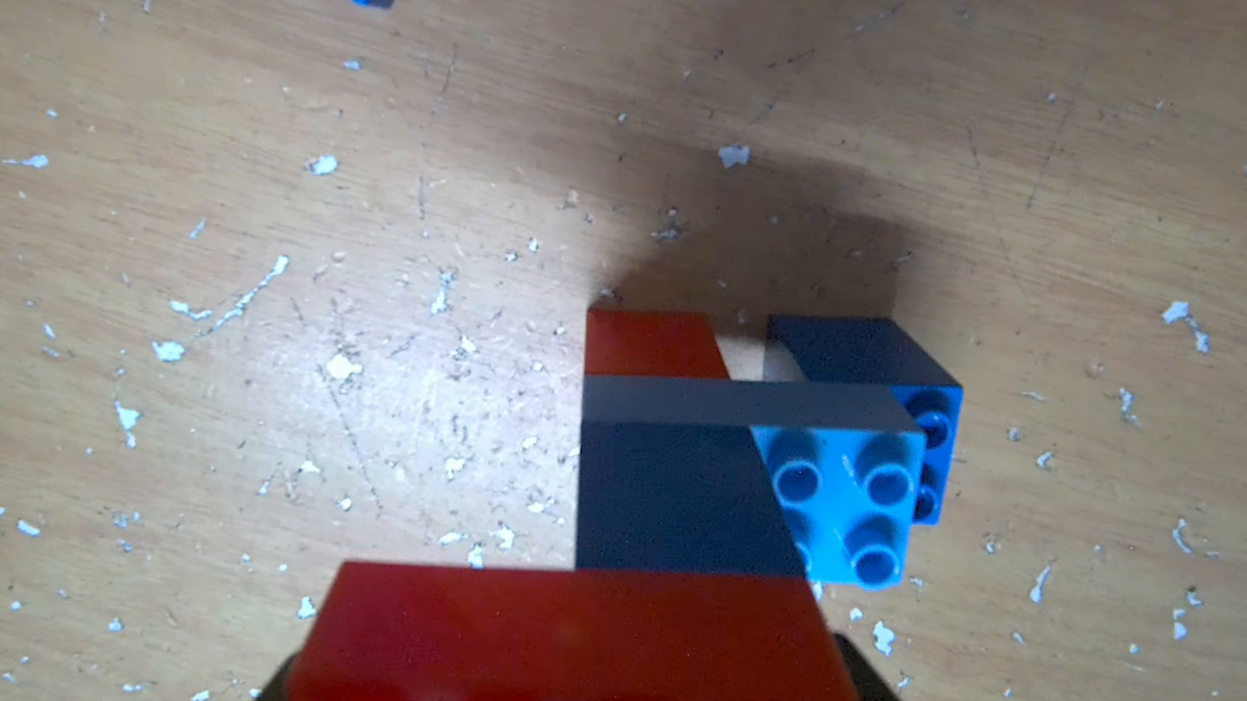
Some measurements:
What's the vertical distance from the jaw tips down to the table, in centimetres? 10.0 centimeters
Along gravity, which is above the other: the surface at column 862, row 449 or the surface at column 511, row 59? the surface at column 862, row 449
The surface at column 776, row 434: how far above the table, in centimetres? 5.8 centimeters
